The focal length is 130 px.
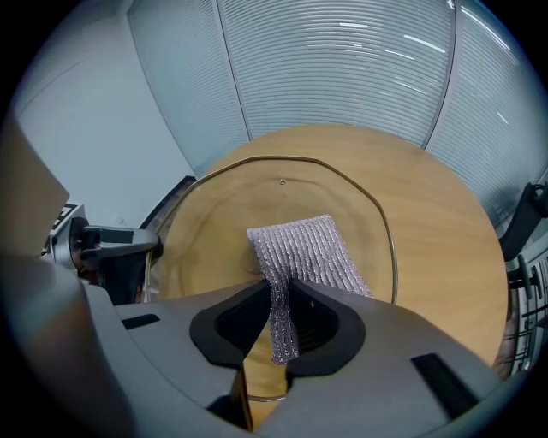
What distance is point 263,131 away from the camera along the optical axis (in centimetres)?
75.8

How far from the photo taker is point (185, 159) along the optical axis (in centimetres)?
139.6

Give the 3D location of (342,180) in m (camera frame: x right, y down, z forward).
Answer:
(0.137, -0.082, 0.259)

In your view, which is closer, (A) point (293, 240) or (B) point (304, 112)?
(A) point (293, 240)

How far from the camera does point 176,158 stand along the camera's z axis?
1309mm

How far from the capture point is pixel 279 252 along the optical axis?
11.2 centimetres

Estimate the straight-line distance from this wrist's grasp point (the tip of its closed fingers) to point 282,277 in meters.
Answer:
0.010

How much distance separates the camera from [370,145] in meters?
0.353

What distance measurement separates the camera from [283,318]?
0.323ft

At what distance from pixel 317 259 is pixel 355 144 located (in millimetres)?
440

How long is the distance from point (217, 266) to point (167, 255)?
122 mm

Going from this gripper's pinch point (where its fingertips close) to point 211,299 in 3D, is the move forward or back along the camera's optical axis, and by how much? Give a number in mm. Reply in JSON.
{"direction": "back", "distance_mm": 43}

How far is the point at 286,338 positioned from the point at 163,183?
2.013m

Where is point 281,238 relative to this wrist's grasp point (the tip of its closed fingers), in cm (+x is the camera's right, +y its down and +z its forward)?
(0.8, -3.4, 1.2)

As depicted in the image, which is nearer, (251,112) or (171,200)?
(251,112)

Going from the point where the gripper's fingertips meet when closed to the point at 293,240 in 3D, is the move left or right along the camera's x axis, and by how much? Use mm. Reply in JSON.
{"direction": "right", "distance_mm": 19}

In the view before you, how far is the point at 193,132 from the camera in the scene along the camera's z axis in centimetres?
95.9

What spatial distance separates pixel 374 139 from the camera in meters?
0.383

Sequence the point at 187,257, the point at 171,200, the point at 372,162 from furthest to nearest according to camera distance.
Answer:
the point at 171,200 > the point at 372,162 > the point at 187,257

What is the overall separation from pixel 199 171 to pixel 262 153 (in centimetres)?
149.9

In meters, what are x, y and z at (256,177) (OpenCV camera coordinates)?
(-0.055, -0.096, 0.298)

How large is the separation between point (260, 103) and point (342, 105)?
455 millimetres

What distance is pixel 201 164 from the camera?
130.7 centimetres

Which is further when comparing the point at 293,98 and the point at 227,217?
the point at 293,98

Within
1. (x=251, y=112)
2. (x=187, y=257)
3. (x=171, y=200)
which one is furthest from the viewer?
(x=171, y=200)

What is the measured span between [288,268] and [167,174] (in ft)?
6.447

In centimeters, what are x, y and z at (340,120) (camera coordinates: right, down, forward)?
(30.1, -48.4, 51.8)
